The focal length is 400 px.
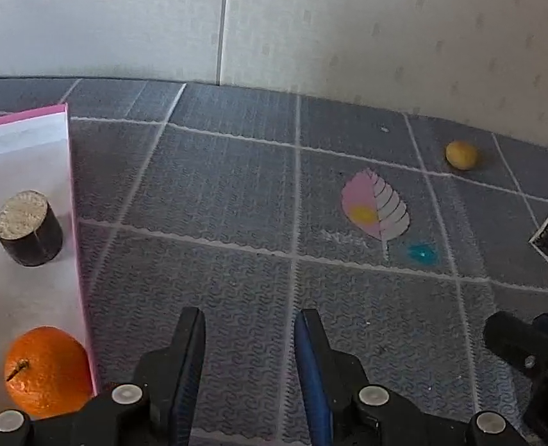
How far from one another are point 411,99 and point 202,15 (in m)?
0.216

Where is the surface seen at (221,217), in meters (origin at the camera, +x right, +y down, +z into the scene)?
(-0.032, -0.003, 0.239)

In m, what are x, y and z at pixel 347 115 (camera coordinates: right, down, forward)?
(0.068, -0.097, 0.345)

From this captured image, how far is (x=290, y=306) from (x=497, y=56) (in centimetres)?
32.0

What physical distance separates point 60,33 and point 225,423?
1.188 feet

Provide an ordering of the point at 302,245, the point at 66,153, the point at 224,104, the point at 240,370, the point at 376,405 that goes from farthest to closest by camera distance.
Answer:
the point at 224,104
the point at 66,153
the point at 302,245
the point at 240,370
the point at 376,405

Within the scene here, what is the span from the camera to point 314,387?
0.286 feet

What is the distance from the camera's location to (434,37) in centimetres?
31.4

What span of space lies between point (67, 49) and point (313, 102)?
24.7 centimetres

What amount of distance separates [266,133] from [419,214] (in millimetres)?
133

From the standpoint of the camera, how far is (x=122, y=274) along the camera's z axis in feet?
0.656

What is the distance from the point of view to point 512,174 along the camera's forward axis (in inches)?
12.95

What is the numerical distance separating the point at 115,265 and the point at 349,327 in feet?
0.429

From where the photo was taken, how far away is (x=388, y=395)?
3.14 inches

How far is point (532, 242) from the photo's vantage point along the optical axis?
10.31 inches

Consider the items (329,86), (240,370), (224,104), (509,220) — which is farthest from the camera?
(329,86)

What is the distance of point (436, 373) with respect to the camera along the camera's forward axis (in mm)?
186

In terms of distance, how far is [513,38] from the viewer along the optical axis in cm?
30.3

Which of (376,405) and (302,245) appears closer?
(376,405)

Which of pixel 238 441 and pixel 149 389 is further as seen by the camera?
pixel 238 441

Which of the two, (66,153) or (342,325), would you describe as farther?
(66,153)

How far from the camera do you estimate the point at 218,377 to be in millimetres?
171

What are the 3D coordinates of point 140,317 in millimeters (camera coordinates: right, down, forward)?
(-67, 48, 185)
